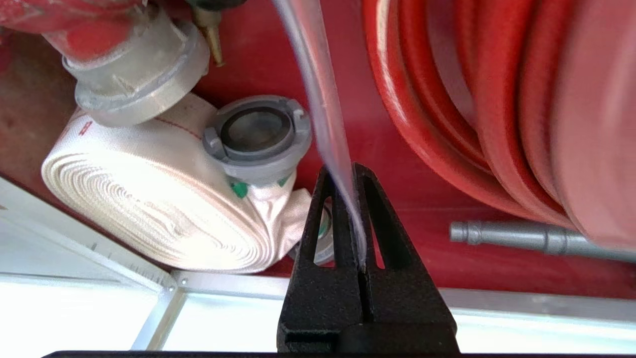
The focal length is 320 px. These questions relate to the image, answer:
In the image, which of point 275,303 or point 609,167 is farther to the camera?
point 275,303

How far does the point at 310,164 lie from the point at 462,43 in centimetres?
27.7

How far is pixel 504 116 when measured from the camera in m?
0.16

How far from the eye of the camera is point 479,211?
485 millimetres

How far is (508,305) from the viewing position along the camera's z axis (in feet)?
1.15

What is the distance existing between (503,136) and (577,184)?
0.04 metres

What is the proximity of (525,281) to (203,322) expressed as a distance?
440 millimetres

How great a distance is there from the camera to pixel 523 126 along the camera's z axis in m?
0.16

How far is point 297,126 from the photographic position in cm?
32.7

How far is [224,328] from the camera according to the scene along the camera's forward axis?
450 millimetres

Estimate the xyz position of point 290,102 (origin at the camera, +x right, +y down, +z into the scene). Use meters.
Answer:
(-0.028, -0.078, 0.334)

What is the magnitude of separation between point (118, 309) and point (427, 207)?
0.56m

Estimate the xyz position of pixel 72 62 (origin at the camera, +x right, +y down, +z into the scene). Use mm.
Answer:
(-167, -79, 221)

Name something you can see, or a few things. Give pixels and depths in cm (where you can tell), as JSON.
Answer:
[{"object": "card", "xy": [317, 89]}, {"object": "grey coupling", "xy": [257, 134], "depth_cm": 32.5}]

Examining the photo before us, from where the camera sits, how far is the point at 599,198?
0.540 feet

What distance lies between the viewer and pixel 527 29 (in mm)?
135

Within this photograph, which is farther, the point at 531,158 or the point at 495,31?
the point at 531,158

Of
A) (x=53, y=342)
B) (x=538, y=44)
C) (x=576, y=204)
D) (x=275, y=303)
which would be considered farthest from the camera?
(x=53, y=342)
